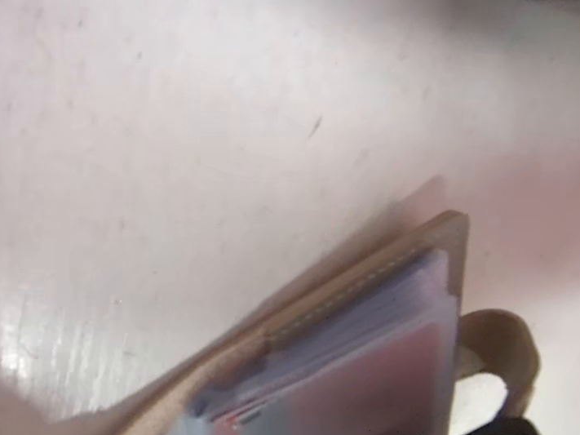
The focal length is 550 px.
I'd like the distance from the camera to pixel (x=211, y=5). Tell me briefly.
I'd estimate 88 millimeters.
I'd like the distance from the camera to pixel (x=34, y=46). Tell me briefly.
I'd estimate 69 millimeters.
I'd like the distance from the camera to pixel (x=428, y=205). Tell me briefly.
I'd estimate 151 millimeters.
I'd like the distance from the camera to pixel (x=265, y=309). Tell me briefly.
I'd estimate 121 millimeters.
